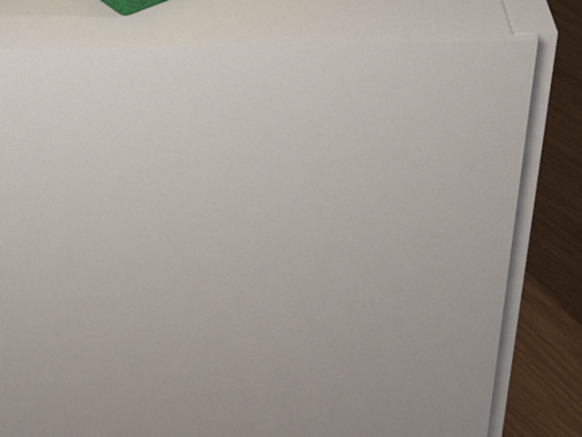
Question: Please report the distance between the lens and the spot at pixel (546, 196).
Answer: About 235.3 cm from the camera.

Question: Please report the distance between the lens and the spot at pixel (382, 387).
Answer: About 49.6 cm from the camera.

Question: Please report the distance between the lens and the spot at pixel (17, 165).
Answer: About 42.7 cm from the camera.

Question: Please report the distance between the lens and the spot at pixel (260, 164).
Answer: About 42.9 cm from the camera.

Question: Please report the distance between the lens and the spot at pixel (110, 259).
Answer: About 45.3 cm from the camera.

